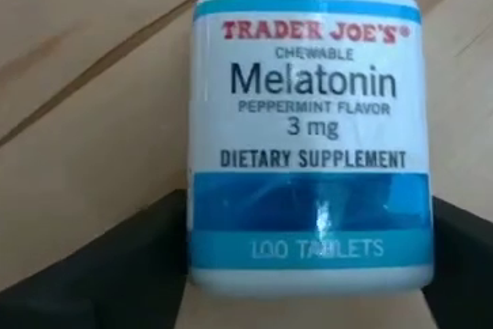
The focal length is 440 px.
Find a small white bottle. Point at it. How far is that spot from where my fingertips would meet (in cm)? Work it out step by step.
Where the fingertips would meet: pixel (301, 208), depth ≈ 11.0 cm
Small white bottle: pixel (308, 204), depth ≈ 7.5 cm
Forward = object depth - fingertip depth = 7.5 - 11.0 = -3.5 cm
Right of the fingertips ≈ -0.2 cm
Down from the fingertips ≈ -0.7 cm
Straight-line distance = sqrt(forward^2 + right^2 + down^2) = sqrt((-3.5)^2 + (-0.2)^2 + (-0.7)^2) = 3.6 cm
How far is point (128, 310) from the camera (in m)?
0.068
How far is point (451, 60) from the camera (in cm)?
12.8
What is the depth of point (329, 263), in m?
0.074
